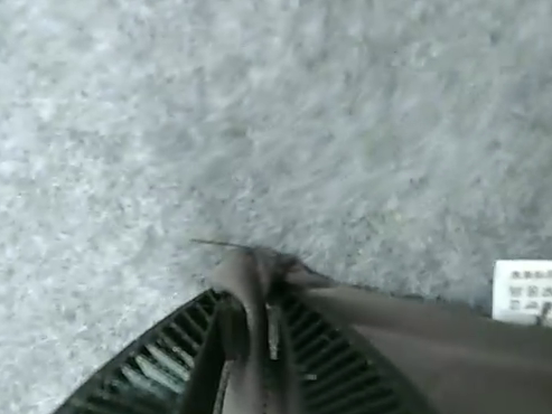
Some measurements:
distance from camera to the white label at (531, 292) (centimeters) = 12
the point at (10, 360) range from camera (centimeters) = 13
distance from the white label at (531, 292) to the point at (422, 75) (centimeters) = 6
depth reading for the point at (460, 357) (centimeters) = 11
the point at (1, 223) depth (from camera) (centimeters) = 12
